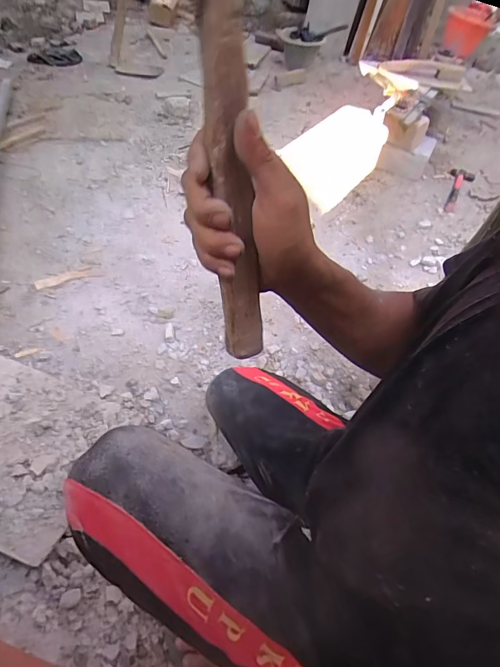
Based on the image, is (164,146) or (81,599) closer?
(81,599)

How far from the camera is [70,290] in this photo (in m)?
1.056

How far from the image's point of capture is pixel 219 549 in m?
0.365

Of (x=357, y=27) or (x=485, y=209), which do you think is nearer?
(x=485, y=209)

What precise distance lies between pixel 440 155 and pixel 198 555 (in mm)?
1813

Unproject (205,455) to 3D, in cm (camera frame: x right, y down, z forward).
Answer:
(-9.4, 25.6, 81.6)

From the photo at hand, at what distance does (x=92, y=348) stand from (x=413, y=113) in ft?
4.217

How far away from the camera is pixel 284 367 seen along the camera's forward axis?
97.3 cm

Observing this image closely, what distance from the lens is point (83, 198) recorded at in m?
1.302

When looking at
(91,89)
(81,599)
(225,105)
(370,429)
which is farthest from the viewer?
(91,89)

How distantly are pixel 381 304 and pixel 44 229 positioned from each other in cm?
115.8

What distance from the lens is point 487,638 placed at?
0.526ft

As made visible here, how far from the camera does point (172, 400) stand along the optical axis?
2.965 feet

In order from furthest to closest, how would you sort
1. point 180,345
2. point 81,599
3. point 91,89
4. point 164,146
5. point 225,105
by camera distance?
point 91,89
point 164,146
point 180,345
point 81,599
point 225,105

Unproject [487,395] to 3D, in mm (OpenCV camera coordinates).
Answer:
(123, 32, 201)

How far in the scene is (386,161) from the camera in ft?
4.881

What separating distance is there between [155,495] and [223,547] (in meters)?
0.081

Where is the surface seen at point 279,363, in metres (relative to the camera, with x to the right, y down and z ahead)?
(0.073, 0.075, 0.977)

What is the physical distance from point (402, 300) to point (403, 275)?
34.61 inches

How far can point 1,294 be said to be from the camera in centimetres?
104.6

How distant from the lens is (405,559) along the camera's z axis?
21.6 cm

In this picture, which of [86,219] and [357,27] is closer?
[86,219]

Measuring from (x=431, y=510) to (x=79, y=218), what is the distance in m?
1.294
